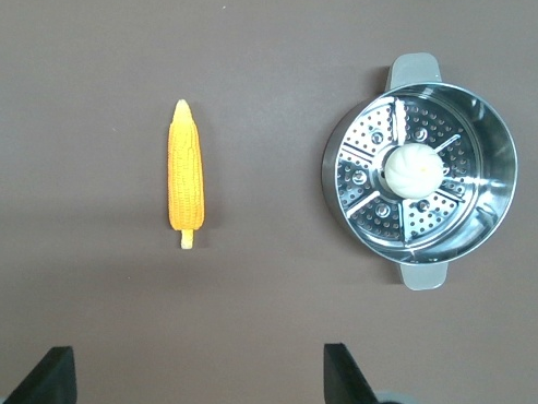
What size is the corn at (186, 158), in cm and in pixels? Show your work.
Actual size ≈ 21.0 cm
Opposite edges: (186, 102), (186, 248)
Size in pixels = 248 − 102 = 146 px
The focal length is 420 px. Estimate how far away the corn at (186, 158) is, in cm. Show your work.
Depth = focal length × actual size / size in pixels = 420 × 21.0 / 146 = 60.4 cm
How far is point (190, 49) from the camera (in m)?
0.598
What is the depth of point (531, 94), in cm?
60.5
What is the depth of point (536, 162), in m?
0.615
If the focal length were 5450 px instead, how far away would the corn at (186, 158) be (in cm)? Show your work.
Depth = focal length × actual size / size in pixels = 5450 × 21.0 / 146 = 783.9 cm
